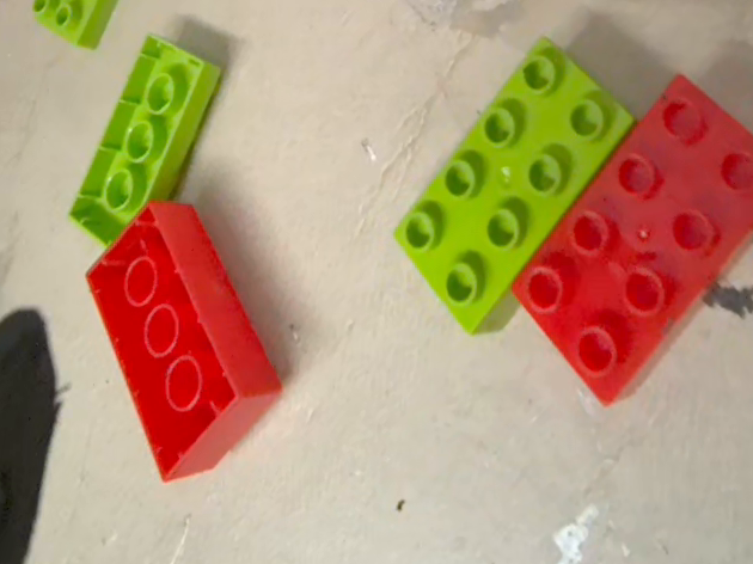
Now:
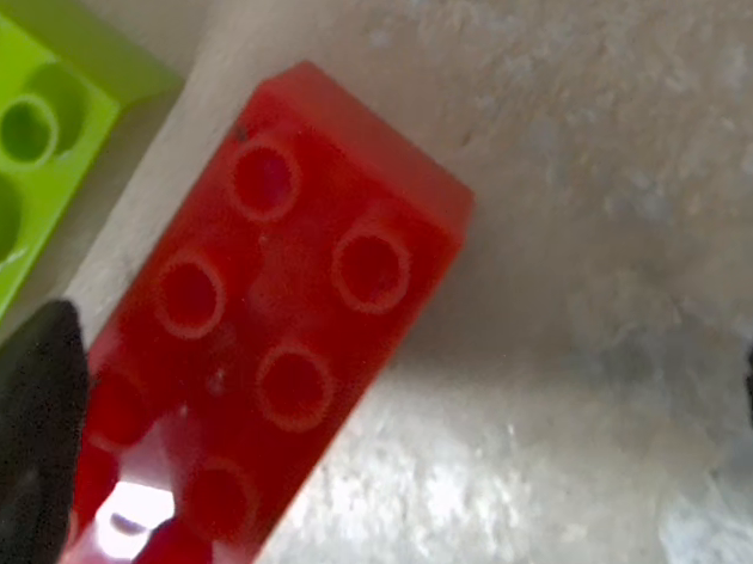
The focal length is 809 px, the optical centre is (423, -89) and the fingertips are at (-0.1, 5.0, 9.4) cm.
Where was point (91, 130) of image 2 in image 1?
[615, 129]
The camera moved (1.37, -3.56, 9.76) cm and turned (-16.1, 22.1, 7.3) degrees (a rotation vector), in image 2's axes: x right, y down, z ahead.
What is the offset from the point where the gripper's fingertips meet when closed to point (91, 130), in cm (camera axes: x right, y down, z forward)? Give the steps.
Match in image 1: (615, 129)
Lens distortion: small
Corrected for the turn = (615, 129) rotated by (16.1, -22.1, -7.3) degrees = (307, -112)
Shift in y = -112 - 130 = -242 px
Pixels from centre = -112 - (-89) = -23 px
Depth = (focal length × move down - pixels from centre × move ahead) / shift = (809 × (-3.56) - (-23) × 9.76) / (-242) = (-2880.04 - (-224.48)) / (-242) = -2655.56 / (-242) = 11.0 cm
Right of the camera ≈ -4.5 cm
Down from the camera ≈ 2.8 cm
Offset = (right, down, depth) - fingertips = (-4.5, 2.8, 11.0) - (-0.1, 5.0, 9.4) = (-4.4, -2.2, 1.6) cm
Between the fingers? no
